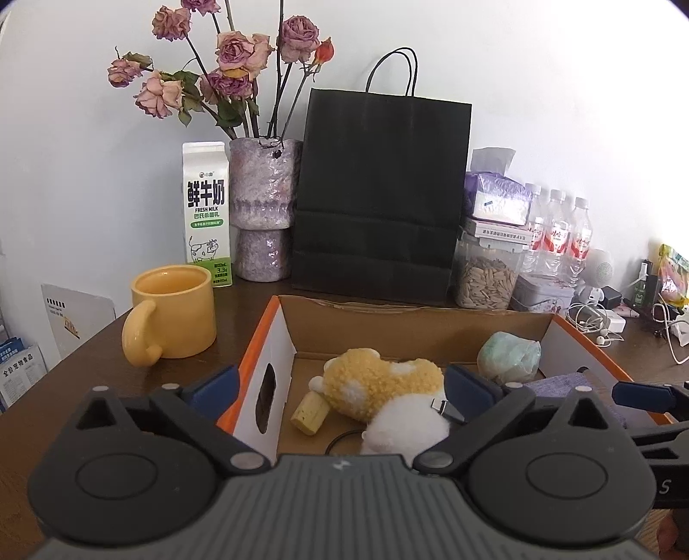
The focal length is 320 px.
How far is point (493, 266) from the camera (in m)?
0.479
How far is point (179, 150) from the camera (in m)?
0.571
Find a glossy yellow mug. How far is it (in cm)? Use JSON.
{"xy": [171, 322], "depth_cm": 28.9}
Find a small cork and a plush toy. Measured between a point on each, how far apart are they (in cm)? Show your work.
Small cork: pixel (312, 411), depth ≈ 23.6 cm
Plush toy: pixel (357, 381), depth ≈ 23.5 cm
Gap across the image ≈ 4.3 cm
Depth gap = 23.6 − 23.5 = 0.1 cm
Total distance = √(gap across the image² + depth gap²) = √(4.3² + 0.1²) = 4.3 cm
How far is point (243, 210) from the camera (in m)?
0.480
